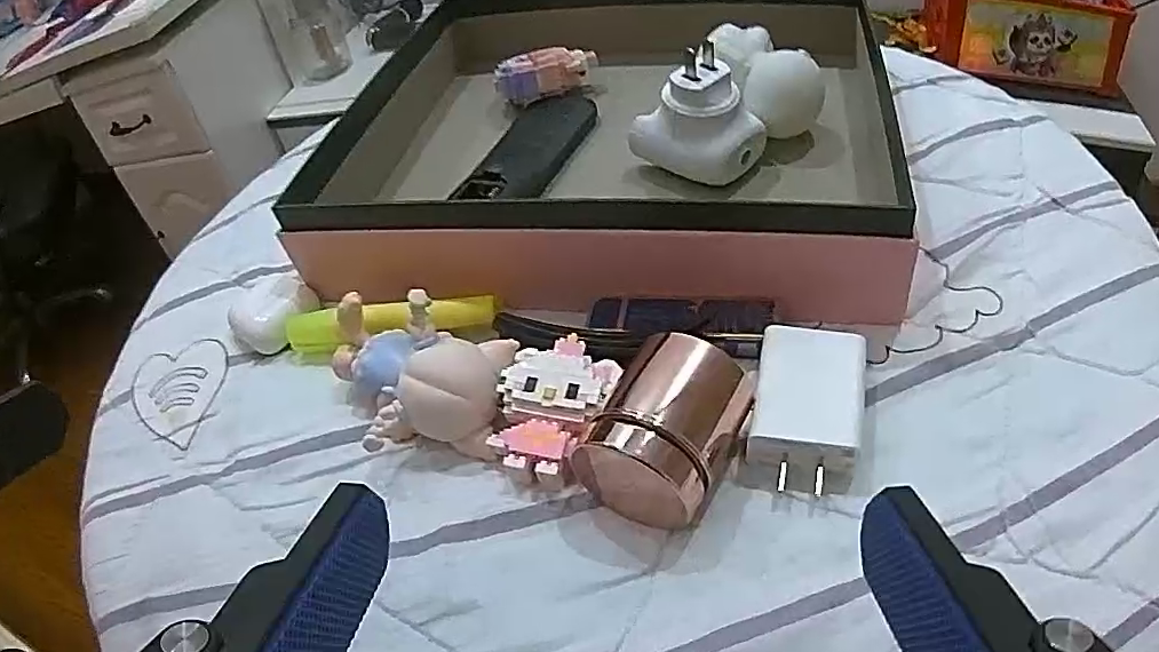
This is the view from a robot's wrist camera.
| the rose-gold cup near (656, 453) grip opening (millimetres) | 45 |
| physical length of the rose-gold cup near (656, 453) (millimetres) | 65 |
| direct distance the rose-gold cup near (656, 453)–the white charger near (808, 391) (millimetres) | 64 |
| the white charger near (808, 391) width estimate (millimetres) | 38 |
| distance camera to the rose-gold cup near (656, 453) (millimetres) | 213 |
